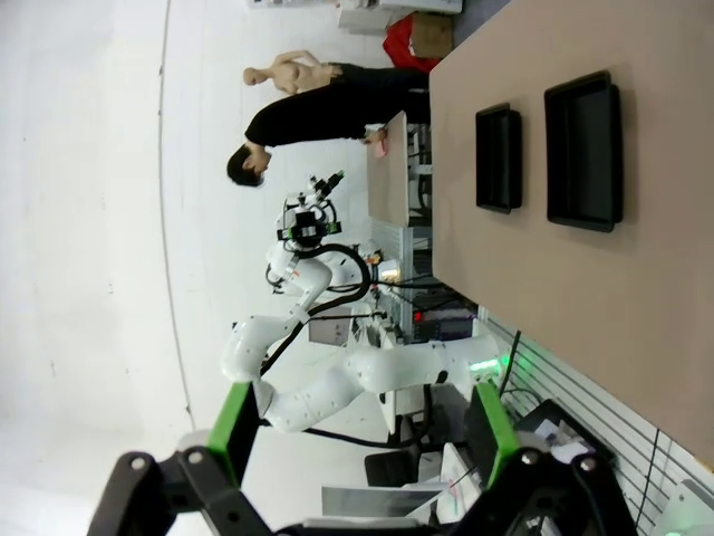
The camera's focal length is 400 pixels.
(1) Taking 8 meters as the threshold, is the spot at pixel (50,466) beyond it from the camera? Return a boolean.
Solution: False
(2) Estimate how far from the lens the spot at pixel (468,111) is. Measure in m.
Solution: 0.81 meters
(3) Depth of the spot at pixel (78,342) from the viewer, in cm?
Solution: 317 centimeters
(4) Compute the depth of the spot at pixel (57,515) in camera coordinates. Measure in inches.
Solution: 112 inches
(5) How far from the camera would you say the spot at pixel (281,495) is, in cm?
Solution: 311 centimeters
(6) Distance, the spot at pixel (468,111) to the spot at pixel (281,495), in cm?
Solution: 336 centimeters
